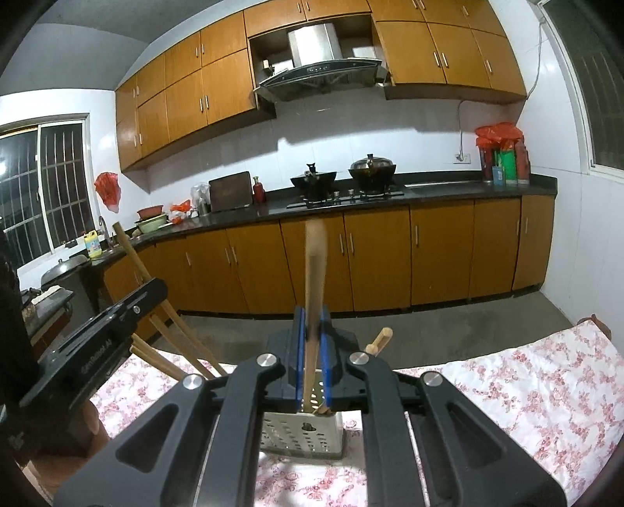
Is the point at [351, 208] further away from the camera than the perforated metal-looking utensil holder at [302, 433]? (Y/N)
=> Y
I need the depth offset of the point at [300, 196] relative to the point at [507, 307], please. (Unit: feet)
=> The point at [300, 196] is farther from the camera than the point at [507, 307] by 2.1ft.
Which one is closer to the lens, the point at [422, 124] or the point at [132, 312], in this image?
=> Looking at the point at [422, 124] and the point at [132, 312], the camera sits closer to the point at [132, 312].
